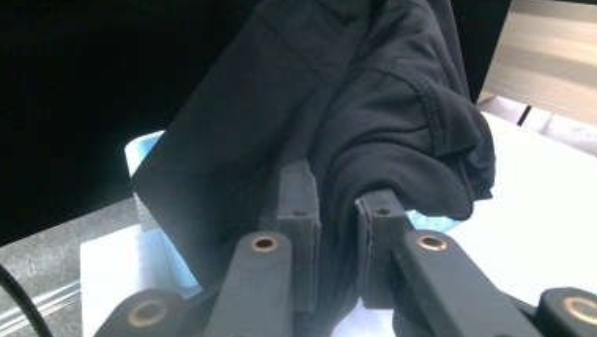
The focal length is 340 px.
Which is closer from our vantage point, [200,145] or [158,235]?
[200,145]

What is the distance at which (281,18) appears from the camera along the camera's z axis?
0.18 m

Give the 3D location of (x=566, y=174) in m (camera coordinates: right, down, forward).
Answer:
(0.309, 0.006, 0.395)

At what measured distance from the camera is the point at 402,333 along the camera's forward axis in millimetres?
74

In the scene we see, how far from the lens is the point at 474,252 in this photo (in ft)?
1.01

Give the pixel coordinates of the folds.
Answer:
[372,99]

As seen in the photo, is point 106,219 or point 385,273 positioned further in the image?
point 106,219

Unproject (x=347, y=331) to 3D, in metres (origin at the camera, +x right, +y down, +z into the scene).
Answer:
(0.037, 0.122, 0.256)

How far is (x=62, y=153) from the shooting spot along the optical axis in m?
0.98

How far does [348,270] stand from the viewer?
97 mm

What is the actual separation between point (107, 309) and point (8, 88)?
84.8 cm

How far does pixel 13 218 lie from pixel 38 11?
0.63m

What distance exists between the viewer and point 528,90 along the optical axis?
4.622 ft

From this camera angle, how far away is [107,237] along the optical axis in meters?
0.35

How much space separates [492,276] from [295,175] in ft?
0.86

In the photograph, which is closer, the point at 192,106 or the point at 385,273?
the point at 385,273

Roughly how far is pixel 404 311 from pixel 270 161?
0.364 ft

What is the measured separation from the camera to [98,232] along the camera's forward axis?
125.1cm
